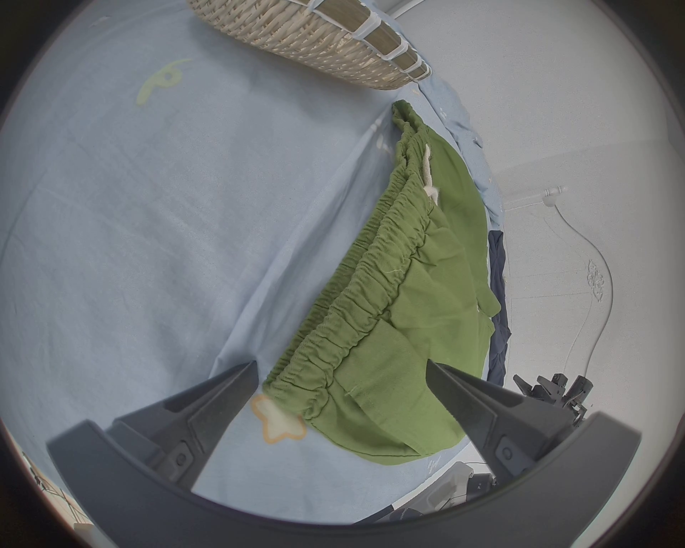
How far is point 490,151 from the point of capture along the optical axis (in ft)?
3.79

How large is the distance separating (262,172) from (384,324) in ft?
0.36

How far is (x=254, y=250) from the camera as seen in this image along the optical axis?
0.283ft

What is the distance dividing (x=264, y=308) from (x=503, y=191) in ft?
6.17

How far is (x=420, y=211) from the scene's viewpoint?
11.8cm

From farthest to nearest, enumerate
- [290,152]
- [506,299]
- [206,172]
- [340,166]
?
[506,299]
[340,166]
[290,152]
[206,172]

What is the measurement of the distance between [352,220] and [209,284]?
99mm

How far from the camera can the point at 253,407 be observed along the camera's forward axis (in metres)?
0.07

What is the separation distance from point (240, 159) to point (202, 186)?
0.03 meters

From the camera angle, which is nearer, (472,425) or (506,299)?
(472,425)

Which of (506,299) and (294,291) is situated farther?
(506,299)

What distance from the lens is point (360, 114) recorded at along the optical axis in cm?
15.3

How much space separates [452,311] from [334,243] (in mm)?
98

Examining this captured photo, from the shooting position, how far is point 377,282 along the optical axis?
0.10 metres

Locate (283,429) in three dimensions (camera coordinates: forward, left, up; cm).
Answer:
(8.2, 3.3, -8.6)

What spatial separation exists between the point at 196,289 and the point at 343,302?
70 millimetres

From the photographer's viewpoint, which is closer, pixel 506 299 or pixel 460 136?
pixel 460 136

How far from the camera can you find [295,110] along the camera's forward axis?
0.11 metres

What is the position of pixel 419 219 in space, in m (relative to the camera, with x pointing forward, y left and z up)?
(0.116, -0.052, 0.037)

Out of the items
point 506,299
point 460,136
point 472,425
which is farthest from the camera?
point 506,299

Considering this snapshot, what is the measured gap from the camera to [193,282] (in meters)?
0.07

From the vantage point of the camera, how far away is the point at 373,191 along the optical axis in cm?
15.0

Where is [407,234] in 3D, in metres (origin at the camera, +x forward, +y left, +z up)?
(0.111, -0.041, 0.025)
